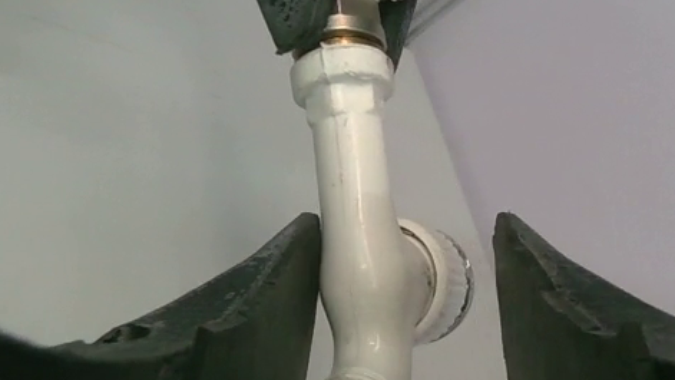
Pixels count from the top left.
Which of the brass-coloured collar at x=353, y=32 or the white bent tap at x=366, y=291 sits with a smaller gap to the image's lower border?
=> the white bent tap
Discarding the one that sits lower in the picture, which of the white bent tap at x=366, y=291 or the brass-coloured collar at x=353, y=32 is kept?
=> the brass-coloured collar
